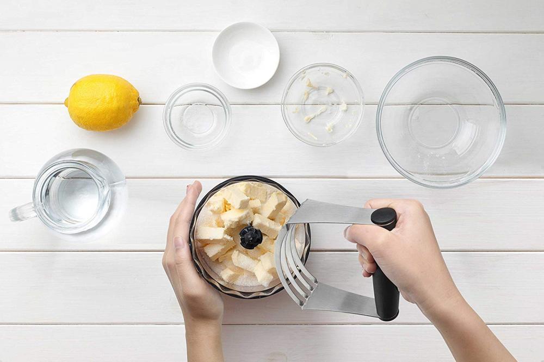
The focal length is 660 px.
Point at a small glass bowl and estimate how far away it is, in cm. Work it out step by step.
Pixel: (441, 122)
Edge pixels: (419, 60), (462, 183)
Span in the image = √((462 − 419)² + (183 − 60)²) = 130 px
Physical span ≈ 15.7 cm
Depth = focal length × physical span / span in the image = 660 × 15.7 / 130 = 79.7 cm
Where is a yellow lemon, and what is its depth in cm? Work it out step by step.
Pixel: (102, 102)
Edge pixels: (64, 104), (141, 99)
Span in the image = √((141 − 64)² + (104 − 99)²) = 77 px
Physical span ≈ 8.7 cm
Depth = focal length × physical span / span in the image = 660 × 8.7 / 77 = 74.6 cm
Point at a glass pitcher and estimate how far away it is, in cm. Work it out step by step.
Pixel: (76, 195)
Edge pixels: (9, 217), (125, 181)
Span in the image = √((125 − 9)² + (217 − 181)²) = 121 px
Physical span ≈ 14.3 cm
Depth = focal length × physical span / span in the image = 660 × 14.3 / 121 = 78.0 cm
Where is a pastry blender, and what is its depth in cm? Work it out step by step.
Pixel: (323, 291)
Edge pixels: (291, 217), (385, 320)
Span in the image = √((385 − 291)² + (320 − 217)²) = 139 px
Physical span ≈ 14.3 cm
Depth = focal length × physical span / span in the image = 660 × 14.3 / 139 = 67.9 cm
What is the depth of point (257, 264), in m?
0.704
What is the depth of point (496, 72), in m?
0.795
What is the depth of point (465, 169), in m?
0.793
